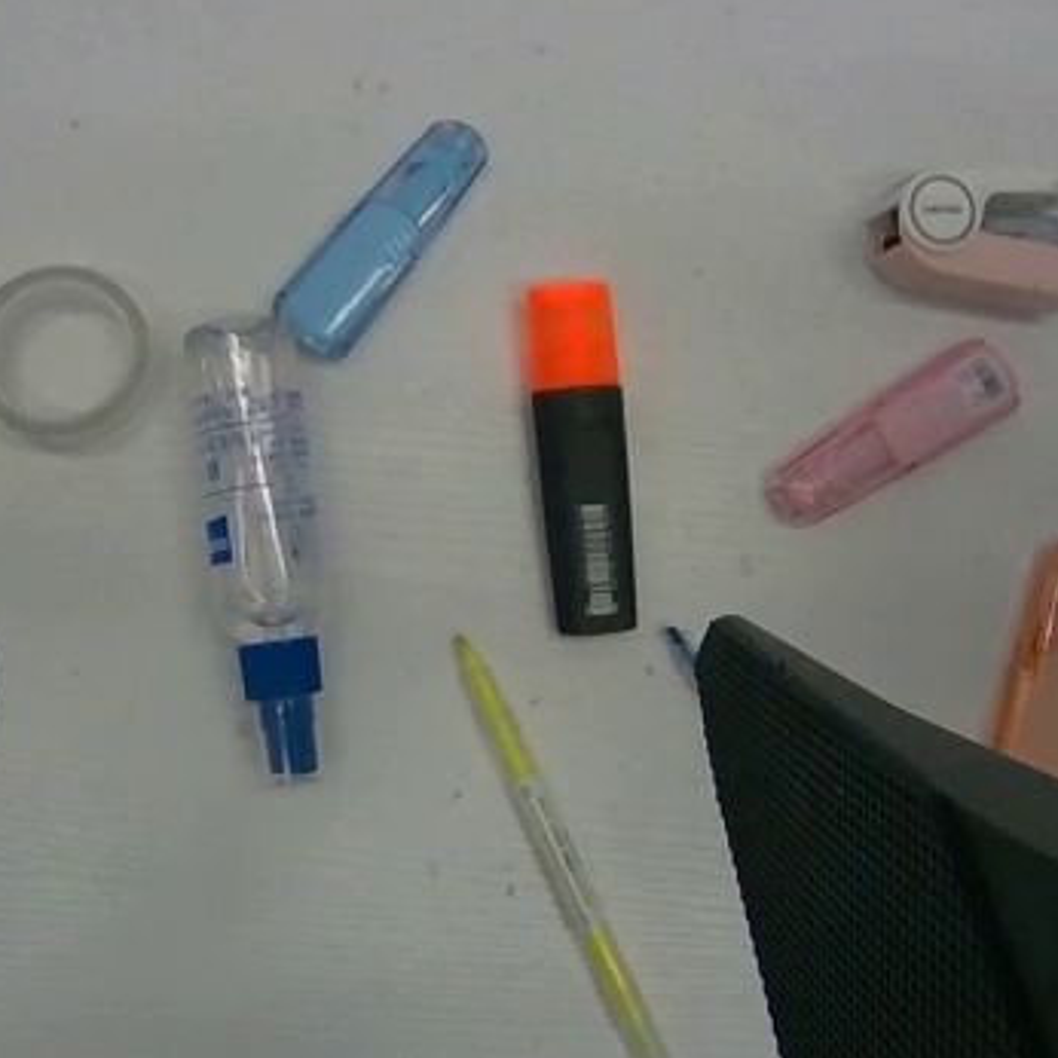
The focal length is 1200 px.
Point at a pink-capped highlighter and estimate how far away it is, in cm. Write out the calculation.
Location: (940, 405)
Edges: (768, 500), (1008, 366)
Span in pixels = √((1008 - 768)² + (500 - 366)²) = 275 px
Actual span ≈ 8.6 cm
Depth = focal length · actual span / span in pixels = 1200 · 8.6 / 275 = 37.5 cm
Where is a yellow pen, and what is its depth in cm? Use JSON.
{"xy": [545, 833], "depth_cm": 34.6}
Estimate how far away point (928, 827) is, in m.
0.090
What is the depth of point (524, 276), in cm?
37.0
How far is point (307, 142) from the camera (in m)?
0.368
